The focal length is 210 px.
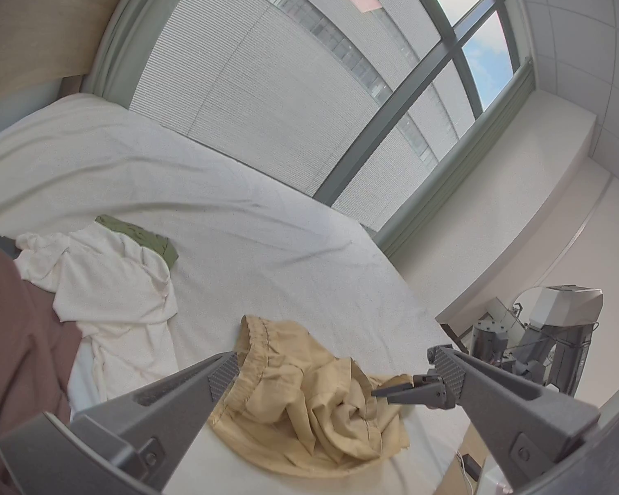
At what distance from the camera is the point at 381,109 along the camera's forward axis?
50.91 inches

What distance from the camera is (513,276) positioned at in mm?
1688

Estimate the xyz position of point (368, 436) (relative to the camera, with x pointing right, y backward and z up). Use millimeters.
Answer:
(91, -274, -320)

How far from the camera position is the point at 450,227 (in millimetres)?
1761

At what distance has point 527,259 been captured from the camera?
1606 millimetres

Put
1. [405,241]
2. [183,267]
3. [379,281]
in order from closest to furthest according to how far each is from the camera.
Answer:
1. [183,267]
2. [379,281]
3. [405,241]

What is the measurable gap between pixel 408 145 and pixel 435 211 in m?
0.746

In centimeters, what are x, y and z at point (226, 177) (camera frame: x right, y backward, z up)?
(-34.5, -83.2, 28.5)

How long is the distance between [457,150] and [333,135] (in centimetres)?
115.3

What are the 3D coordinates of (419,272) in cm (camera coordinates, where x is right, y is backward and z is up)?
(107.3, -191.3, -24.7)

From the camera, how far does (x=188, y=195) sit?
56.7 centimetres

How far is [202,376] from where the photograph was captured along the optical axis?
0.219 ft

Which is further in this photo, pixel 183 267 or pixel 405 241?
pixel 405 241

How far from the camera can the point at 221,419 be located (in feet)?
0.744

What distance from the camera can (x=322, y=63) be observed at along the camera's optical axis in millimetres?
997

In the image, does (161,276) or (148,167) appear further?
(148,167)

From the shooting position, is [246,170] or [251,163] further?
[251,163]

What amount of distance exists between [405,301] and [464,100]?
1867 mm

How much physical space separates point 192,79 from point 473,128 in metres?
2.160

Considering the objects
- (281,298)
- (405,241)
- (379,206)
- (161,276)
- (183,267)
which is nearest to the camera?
(161,276)

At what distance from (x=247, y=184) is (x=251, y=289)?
23.49 inches

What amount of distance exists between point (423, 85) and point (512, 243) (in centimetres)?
156.0

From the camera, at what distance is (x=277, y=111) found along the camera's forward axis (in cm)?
112.0
